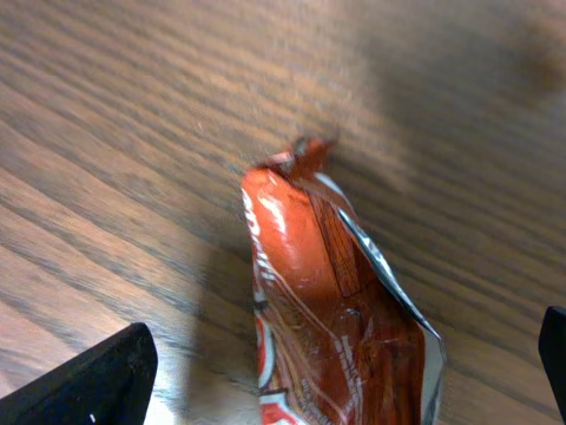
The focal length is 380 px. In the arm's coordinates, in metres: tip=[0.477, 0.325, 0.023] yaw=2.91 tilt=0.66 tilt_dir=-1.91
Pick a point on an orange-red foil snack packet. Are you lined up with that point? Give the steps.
Orange-red foil snack packet: pixel (353, 355)
Where the gripper would land, going straight down: (336, 351)
Error right in the picture ≈ 0.004 m
Error up in the picture ≈ -0.001 m
Picture right, in the arm's axes = (cos(yaw), sin(yaw)) = (cos(2.91), sin(2.91)) = (-0.973, 0.230)
Picture up, in the arm's axes = (-sin(yaw), cos(yaw)) = (-0.230, -0.973)
Move = error right × picture right + error up × picture up = 0.004 × (-0.973, 0.230) + (-0.001) × (-0.230, -0.973) = (-0.004, 0.002) m
Goal = tip + move = (0.477, 0.325) + (-0.004, 0.002) = (0.473, 0.327) m
Length of the move = √((-0.004)² + 0.002²) = 0.004 m
Lined up (within 0.02 m)? 0.004 < 0.02, so yes
